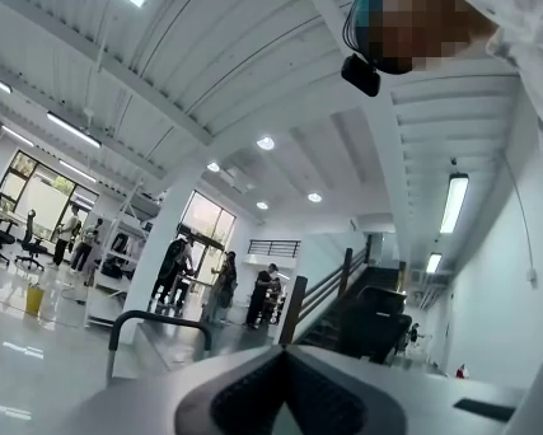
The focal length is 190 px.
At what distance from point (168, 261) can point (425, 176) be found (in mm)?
4355

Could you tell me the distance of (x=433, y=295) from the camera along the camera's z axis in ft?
9.953

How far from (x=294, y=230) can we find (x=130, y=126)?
3.974 m

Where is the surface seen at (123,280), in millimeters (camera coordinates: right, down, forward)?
(-2333, 888, 2520)

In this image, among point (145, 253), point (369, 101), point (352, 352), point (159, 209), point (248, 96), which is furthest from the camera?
point (159, 209)

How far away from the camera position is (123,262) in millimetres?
2904

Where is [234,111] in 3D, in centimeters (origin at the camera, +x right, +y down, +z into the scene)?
(-41.7, -119.5, 207.6)

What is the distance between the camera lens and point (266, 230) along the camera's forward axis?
17.363 feet

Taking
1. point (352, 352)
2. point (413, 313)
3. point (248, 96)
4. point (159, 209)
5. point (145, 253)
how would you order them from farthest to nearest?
1. point (413, 313)
2. point (159, 209)
3. point (145, 253)
4. point (248, 96)
5. point (352, 352)

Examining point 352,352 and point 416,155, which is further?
point 416,155

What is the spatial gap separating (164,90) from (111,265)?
8.501 feet

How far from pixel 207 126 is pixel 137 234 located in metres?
1.737

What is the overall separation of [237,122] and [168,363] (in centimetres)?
255.1

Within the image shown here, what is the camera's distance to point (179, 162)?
3.180 metres

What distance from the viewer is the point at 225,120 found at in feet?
7.296

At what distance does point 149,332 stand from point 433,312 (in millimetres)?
5062

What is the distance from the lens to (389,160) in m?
1.755

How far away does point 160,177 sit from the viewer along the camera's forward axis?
349.2 cm

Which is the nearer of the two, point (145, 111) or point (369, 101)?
point (369, 101)

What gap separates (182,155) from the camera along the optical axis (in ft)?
9.919

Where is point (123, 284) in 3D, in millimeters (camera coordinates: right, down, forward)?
(-2197, 890, 2357)

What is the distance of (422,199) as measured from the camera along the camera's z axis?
2.190 m
